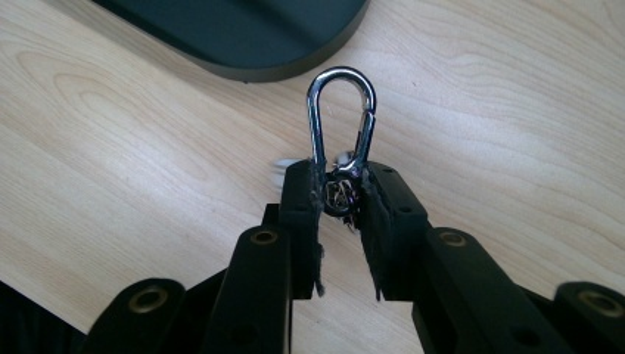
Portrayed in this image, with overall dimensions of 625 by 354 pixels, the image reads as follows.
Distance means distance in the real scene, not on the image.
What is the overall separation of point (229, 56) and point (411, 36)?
0.119m

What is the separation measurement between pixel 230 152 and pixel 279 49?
7.5 centimetres

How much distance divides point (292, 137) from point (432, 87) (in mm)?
95

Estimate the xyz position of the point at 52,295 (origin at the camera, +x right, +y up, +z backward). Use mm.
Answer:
(-177, -81, -217)

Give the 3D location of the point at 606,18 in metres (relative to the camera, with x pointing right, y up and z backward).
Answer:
(0.184, 0.099, -0.200)

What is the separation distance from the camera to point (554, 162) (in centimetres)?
20.2

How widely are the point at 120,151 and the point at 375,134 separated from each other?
0.559 feet

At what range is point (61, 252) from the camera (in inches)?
8.52

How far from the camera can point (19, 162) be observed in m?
0.217

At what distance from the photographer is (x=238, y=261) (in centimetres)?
6.4

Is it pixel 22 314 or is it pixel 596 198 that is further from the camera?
pixel 22 314

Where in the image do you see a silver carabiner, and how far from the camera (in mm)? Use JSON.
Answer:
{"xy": [341, 111], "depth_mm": 208}

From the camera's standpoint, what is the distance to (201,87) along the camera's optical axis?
21.2cm

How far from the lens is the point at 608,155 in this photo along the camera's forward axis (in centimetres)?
20.1

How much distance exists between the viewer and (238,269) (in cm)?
6.2

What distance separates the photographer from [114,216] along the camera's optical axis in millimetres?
215

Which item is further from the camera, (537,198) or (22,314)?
(22,314)
